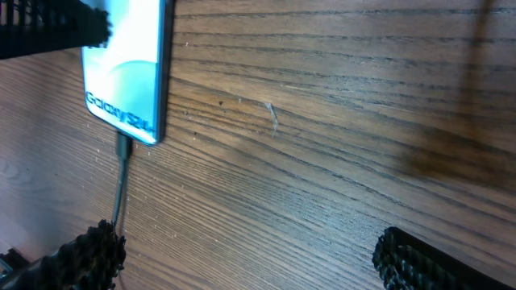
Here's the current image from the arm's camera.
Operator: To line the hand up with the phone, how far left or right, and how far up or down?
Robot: 8.2 cm to the left and 4.8 cm up, then it's aligned.
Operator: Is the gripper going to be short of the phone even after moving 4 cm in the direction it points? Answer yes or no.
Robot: Yes
